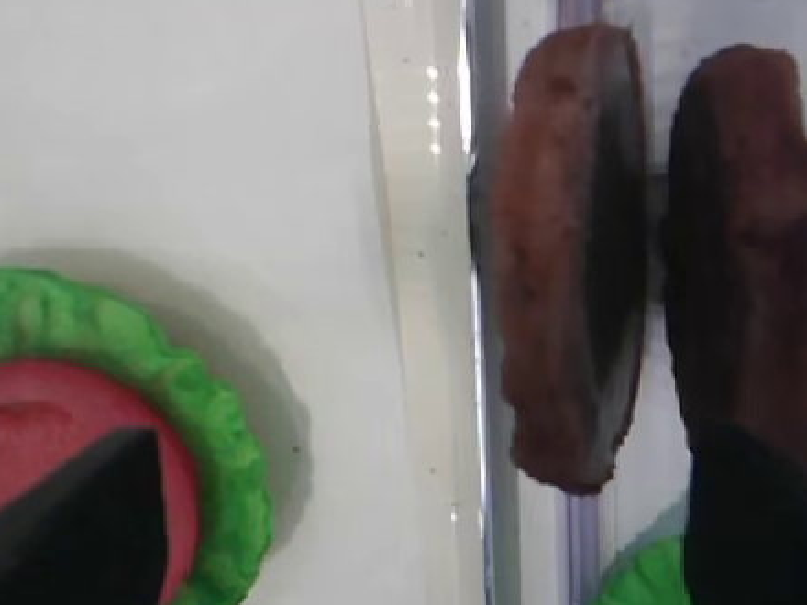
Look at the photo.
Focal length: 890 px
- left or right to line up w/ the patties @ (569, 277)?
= right
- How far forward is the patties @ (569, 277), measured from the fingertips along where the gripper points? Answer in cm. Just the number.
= 3.3
